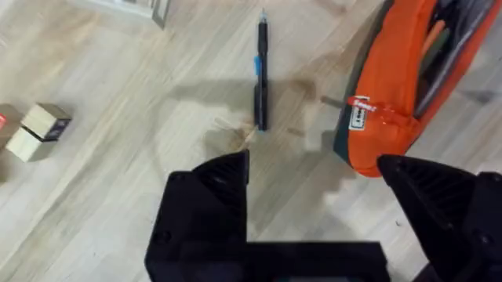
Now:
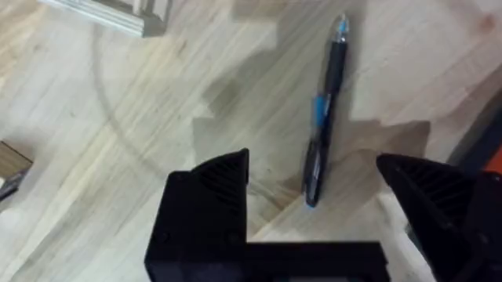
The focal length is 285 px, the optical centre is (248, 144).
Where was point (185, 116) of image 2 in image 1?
[175, 77]
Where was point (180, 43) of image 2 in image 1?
[172, 33]
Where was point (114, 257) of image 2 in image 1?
[122, 192]
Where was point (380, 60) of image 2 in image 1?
[288, 34]
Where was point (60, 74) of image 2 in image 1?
[97, 57]
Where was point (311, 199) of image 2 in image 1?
[260, 124]
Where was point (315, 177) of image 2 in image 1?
[261, 108]
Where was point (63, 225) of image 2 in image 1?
[86, 167]
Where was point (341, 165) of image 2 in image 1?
[278, 102]
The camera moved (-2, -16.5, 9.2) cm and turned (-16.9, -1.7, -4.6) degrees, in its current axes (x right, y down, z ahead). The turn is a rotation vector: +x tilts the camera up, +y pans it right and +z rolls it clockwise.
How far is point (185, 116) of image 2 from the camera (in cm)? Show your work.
In image 1: (175, 77)
Lens distortion: small
Corrected for the turn = (175, 77) rotated by (16.9, 1.7, 4.6) degrees = (185, -27)
Disparity in y = -27 - 116 = -143 px
Pixels from centre = -27 - 144 = -171 px
Depth = (focal length · move down - pixels from centre · move ahead) / disparity = (285 · (-16.5) - (-171) · 9.2) / (-143) = (-4702.5 - (-1573.2)) / (-143) = -3129.3 / (-143) = 21.9 cm
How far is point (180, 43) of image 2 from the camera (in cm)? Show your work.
In image 1: (172, 33)
Lens distortion: small
Corrected for the turn = (172, 33) rotated by (16.9, 1.7, 4.6) degrees = (182, -86)
Disparity in y = -86 - 43 = -129 px
Pixels from centre = -86 - 144 = -230 px
Depth = (focal length · move down - pixels from centre · move ahead) / disparity = (285 · (-16.5) - (-230) · 9.2) / (-129) = (-4702.5 - (-2116)) / (-129) = -2586.5 / (-129) = 20.1 cm
